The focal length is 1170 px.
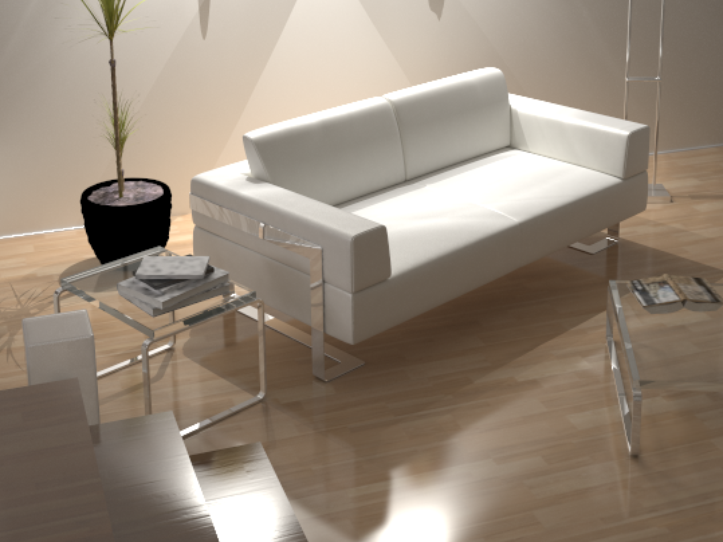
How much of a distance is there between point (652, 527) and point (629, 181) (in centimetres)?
191

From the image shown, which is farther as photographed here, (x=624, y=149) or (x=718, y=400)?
(x=624, y=149)

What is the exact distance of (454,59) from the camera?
583 centimetres

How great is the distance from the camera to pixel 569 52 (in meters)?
6.03

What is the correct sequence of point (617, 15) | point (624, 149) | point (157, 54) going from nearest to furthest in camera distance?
point (624, 149) < point (157, 54) < point (617, 15)

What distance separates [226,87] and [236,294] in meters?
1.87

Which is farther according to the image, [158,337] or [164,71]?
[164,71]

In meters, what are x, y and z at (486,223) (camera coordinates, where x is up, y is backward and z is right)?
(0.18, -4.47, 0.47)

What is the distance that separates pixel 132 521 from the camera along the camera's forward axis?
2.97 metres

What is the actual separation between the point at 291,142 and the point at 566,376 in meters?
1.31

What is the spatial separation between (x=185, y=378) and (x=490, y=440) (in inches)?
43.2

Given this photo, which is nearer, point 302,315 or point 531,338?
point 302,315

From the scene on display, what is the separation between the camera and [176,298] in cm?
377

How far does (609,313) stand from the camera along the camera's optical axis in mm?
4404

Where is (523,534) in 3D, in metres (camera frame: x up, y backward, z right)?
(-0.71, -3.41, 0.45)

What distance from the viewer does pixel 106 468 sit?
3.17 metres

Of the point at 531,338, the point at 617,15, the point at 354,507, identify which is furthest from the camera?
the point at 617,15

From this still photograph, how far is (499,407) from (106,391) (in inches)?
52.5

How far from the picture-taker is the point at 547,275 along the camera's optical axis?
498cm

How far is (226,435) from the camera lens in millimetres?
3888

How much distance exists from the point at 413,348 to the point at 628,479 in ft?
3.38

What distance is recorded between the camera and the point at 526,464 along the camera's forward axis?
3.72m

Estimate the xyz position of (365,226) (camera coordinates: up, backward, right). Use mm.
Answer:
(151, -3942, 13)
